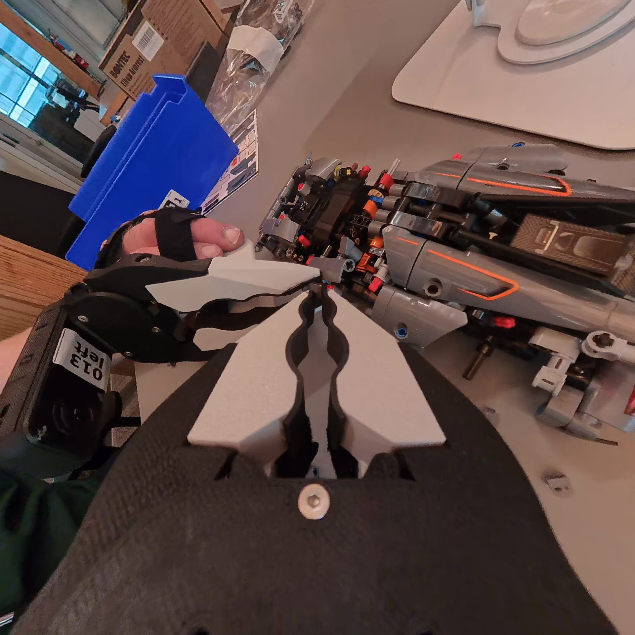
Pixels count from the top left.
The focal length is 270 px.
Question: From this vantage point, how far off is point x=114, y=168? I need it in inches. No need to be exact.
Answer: 19 inches

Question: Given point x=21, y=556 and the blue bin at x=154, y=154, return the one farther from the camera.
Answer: the blue bin at x=154, y=154

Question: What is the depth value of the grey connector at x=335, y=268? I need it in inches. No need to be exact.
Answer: 7 inches

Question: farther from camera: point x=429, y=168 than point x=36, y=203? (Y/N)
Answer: N

